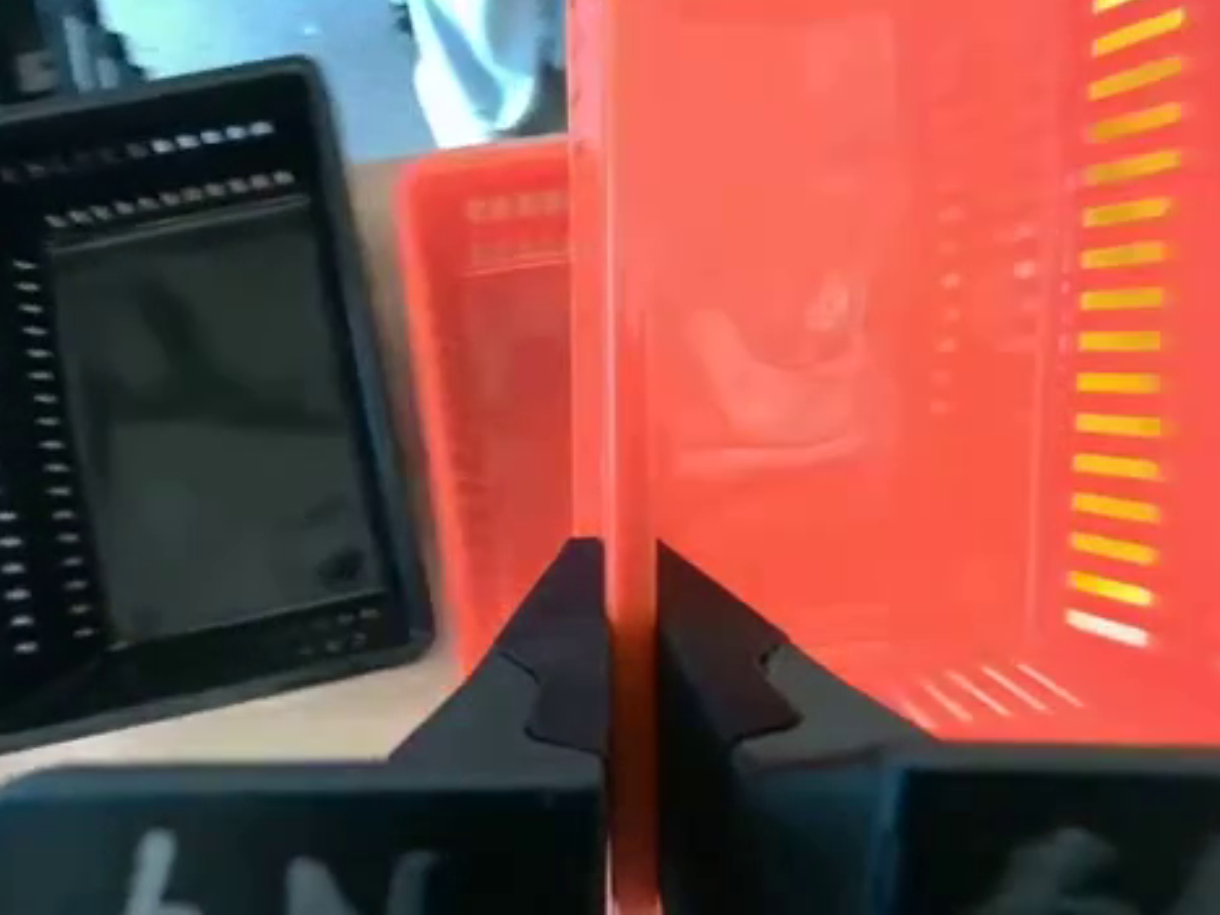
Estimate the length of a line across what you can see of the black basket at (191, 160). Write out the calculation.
True size: about 16.6 cm
Opposite edges: (81, 101), (201, 704)
Size in the image = sqrt((201 - 81)^2 + (704 - 101)^2) = 615 px
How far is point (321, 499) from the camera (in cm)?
27.6
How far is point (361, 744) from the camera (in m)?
0.252
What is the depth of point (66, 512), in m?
0.256
